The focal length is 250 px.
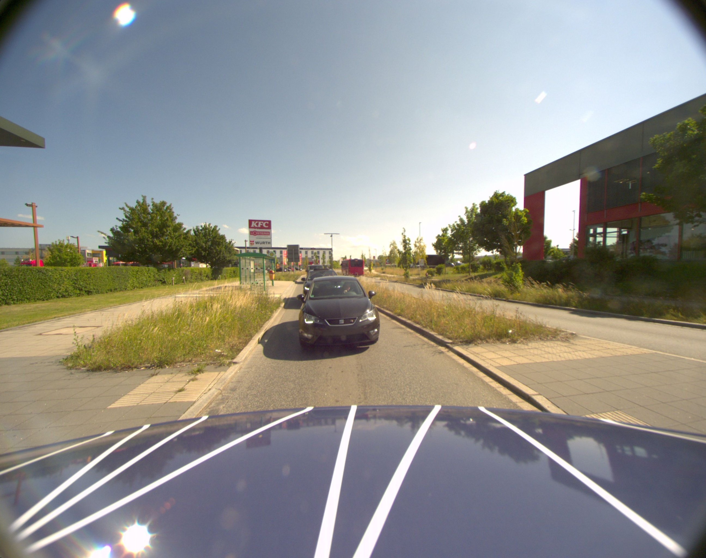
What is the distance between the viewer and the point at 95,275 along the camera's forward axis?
1254cm

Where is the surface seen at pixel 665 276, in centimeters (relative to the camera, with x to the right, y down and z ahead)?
(1771, -29, 1410)

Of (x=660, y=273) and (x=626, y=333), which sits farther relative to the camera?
(x=660, y=273)

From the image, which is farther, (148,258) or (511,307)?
(148,258)

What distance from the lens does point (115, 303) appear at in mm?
10768

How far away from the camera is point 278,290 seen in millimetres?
18228

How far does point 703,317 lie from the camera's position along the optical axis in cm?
736

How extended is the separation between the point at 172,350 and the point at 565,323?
1040cm

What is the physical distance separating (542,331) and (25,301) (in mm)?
17472

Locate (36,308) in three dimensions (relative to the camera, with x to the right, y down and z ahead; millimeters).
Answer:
(-11934, 994, 9294)

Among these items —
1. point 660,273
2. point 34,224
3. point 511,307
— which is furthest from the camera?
point 34,224

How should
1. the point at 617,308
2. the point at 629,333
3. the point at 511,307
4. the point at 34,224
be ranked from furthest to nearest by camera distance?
the point at 34,224, the point at 511,307, the point at 617,308, the point at 629,333

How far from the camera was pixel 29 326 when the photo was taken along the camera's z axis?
6.70 meters

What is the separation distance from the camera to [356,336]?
4.44 metres

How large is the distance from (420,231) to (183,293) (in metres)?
48.9

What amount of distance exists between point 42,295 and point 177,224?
10.4 metres

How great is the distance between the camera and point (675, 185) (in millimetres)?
11063

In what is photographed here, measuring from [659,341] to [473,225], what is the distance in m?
18.7

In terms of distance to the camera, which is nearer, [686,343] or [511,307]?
[686,343]

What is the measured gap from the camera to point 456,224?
94.5 ft

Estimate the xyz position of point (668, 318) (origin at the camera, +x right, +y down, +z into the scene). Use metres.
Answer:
(9.31, 1.09, 7.36)

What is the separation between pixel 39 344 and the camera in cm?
535

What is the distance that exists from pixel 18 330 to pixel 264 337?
6120 mm
